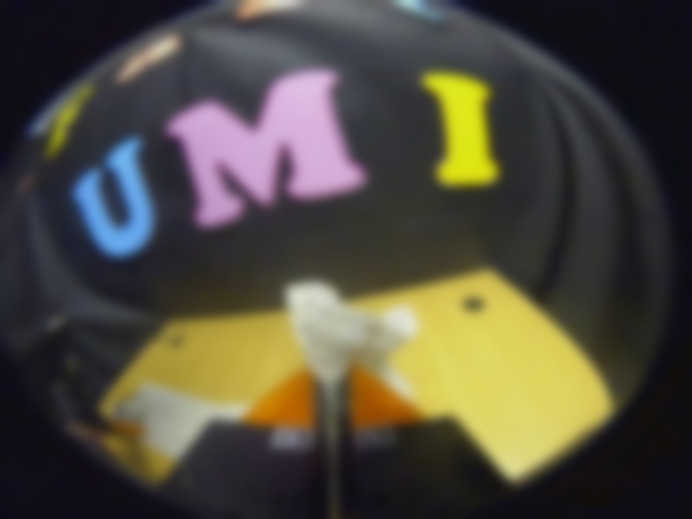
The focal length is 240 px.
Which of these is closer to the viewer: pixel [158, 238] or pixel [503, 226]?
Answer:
pixel [158, 238]
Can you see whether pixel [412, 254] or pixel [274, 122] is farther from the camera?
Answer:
pixel [412, 254]
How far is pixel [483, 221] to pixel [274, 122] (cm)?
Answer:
52.8
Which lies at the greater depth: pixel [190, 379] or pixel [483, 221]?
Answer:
pixel [483, 221]
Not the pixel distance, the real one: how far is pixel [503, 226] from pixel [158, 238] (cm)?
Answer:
89.0
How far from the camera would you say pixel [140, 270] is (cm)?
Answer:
47.0
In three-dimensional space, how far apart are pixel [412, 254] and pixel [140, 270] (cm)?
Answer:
75.0
